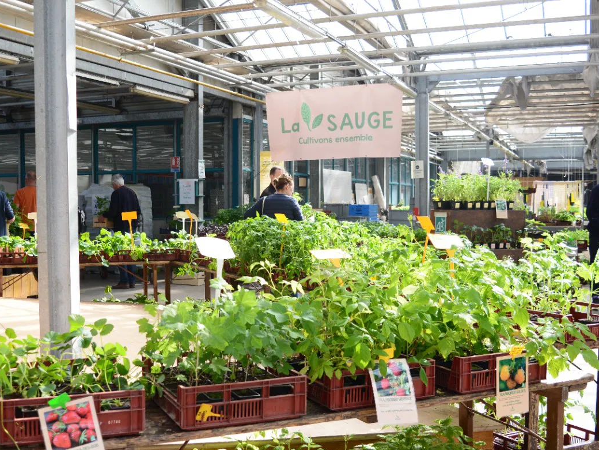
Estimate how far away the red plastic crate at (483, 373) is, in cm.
214.1
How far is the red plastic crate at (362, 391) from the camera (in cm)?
199.6
